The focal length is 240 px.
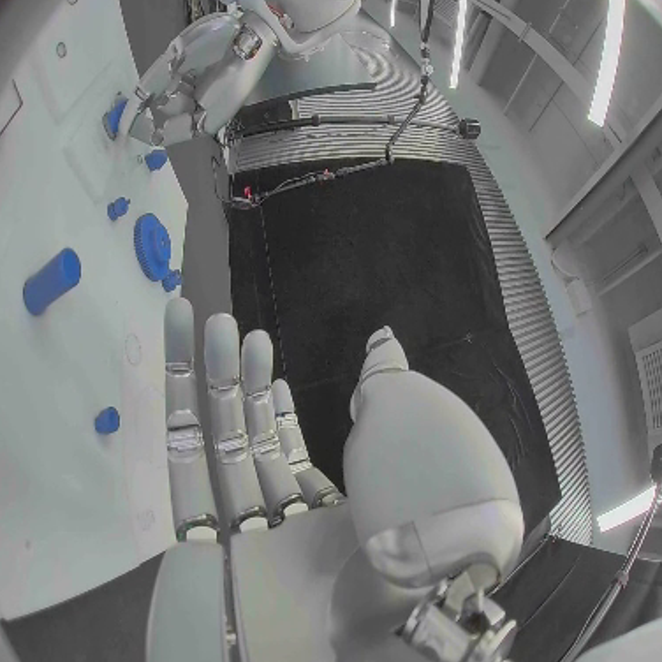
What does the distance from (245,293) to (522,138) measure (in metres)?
2.840

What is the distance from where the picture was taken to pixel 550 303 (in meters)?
1.324

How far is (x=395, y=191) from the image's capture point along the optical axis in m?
1.159

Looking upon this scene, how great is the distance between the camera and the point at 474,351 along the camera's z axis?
1003 mm

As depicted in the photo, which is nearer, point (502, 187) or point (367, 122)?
point (367, 122)

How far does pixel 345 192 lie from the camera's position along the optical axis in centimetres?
112.1

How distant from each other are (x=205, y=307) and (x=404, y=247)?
37.00 inches

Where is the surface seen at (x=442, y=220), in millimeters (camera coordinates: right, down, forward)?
(592, -492, 1159)

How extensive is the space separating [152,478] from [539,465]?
151.6 cm

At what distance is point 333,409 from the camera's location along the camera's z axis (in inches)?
35.27

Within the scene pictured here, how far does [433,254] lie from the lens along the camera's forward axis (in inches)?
43.32

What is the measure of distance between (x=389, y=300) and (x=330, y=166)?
580mm

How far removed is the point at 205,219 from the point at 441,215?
1.160 m

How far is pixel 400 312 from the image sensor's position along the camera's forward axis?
3.316ft

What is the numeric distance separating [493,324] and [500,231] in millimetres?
698

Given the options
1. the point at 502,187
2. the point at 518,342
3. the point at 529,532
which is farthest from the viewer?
the point at 502,187

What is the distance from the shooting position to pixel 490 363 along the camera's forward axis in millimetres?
995

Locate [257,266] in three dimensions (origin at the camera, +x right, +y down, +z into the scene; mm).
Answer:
(-316, -225, 1002)

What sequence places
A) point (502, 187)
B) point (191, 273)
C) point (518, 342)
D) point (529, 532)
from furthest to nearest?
point (502, 187)
point (518, 342)
point (529, 532)
point (191, 273)

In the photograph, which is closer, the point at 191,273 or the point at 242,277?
the point at 191,273

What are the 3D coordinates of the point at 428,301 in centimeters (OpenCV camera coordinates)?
(44.7, -11.4, 103.7)

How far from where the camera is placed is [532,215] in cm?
158.0
